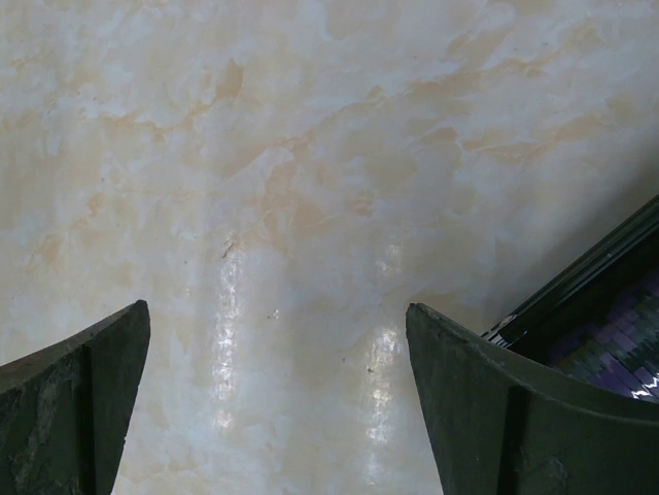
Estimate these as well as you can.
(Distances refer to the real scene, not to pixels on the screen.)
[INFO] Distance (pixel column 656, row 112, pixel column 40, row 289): 33 cm.
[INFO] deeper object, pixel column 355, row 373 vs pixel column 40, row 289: Pixel column 40, row 289.
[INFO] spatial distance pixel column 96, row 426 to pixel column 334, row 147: 15 cm.
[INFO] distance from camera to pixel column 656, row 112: 17 cm.
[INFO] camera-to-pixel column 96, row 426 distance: 10 cm.
